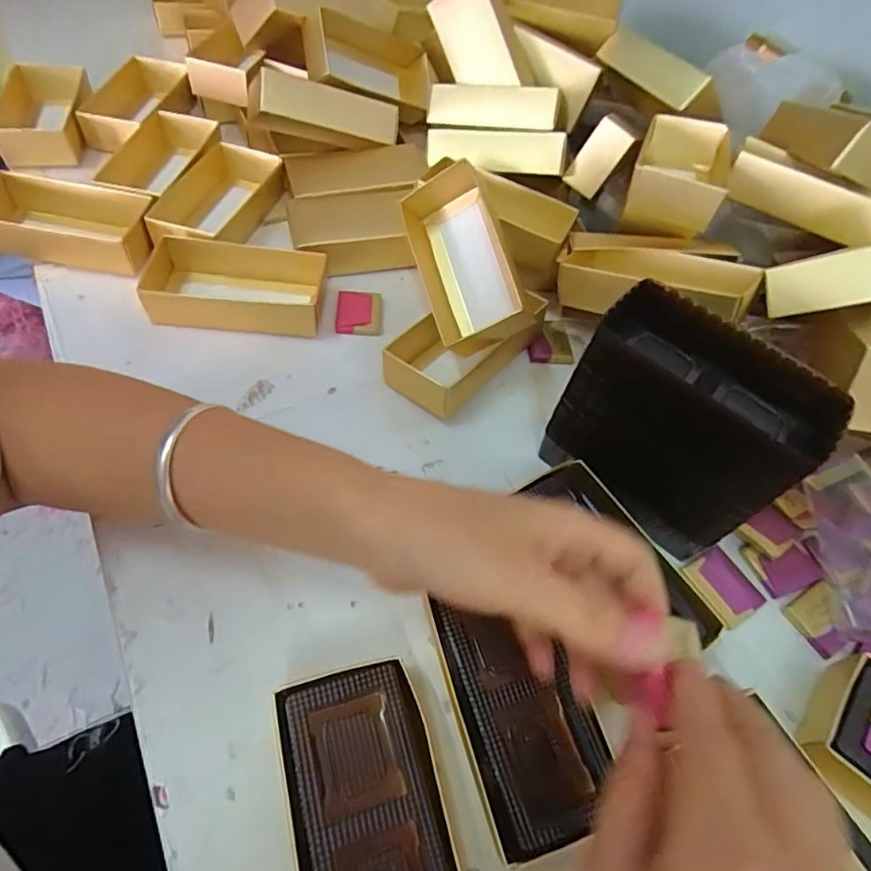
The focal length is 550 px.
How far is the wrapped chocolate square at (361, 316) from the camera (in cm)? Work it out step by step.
Opposite edges: (335, 314), (382, 313)
Actual span: about 3.5 cm
Span in the image = sqrt((382 - 335)^2 + (314 - 313)^2) = 47 px
Depth = focal length * actual span / span in the image = 550 * 3.5 / 47 = 41.0 cm
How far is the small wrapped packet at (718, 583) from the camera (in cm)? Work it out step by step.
Opposite edges: (699, 557), (749, 616)
Actual span: about 4.5 cm
Span in the image = sqrt((749 - 699)^2 + (616 - 557)^2) = 77 px
Depth = focal length * actual span / span in the image = 550 * 4.5 / 77 = 32.1 cm
